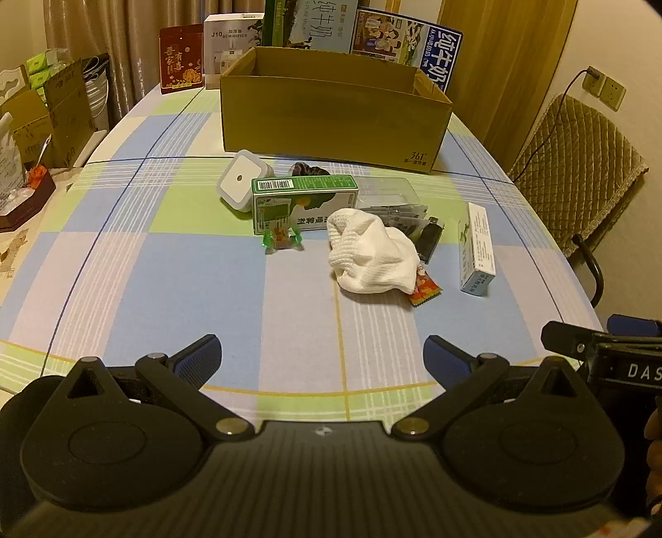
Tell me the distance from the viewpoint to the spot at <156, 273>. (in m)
0.289 metres
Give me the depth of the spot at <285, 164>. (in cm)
44.5 centimetres
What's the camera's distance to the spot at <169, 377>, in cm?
7.8 centimetres
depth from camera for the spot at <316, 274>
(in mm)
316 millimetres
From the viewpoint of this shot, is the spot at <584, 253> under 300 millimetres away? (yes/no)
no
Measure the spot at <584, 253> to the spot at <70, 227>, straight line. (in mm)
877 millimetres
